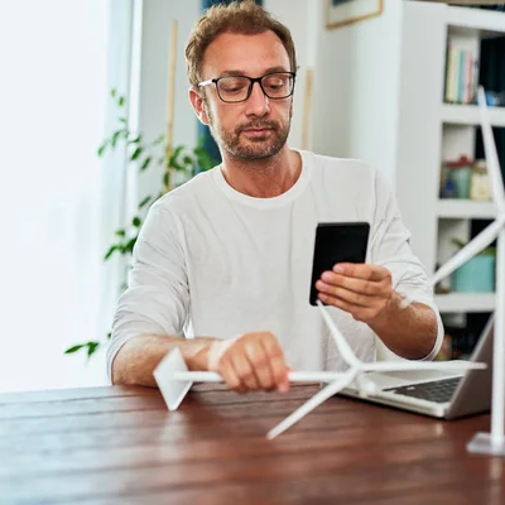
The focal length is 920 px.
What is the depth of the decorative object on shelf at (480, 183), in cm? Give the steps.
Edge pixels: (480, 159), (480, 201)
True size ≈ 18.6 cm
Size in pixels = 201 - 159 = 42 px
Distance = focal length · true size / size in pixels = 920 · 18.6 / 42 = 407.4 cm
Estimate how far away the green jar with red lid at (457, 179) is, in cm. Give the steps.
Edge pixels: (462, 155), (462, 198)
True size ≈ 19.7 cm
Size in pixels = 198 - 155 = 43 px
Distance = focal length · true size / size in pixels = 920 · 19.7 / 43 = 421.5 cm
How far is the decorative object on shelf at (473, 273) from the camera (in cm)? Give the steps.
Edge pixels: (451, 274), (495, 274)
True size ≈ 19.5 cm
Size in pixels = 495 - 451 = 44 px
Distance = focal length · true size / size in pixels = 920 · 19.5 / 44 = 407.7 cm
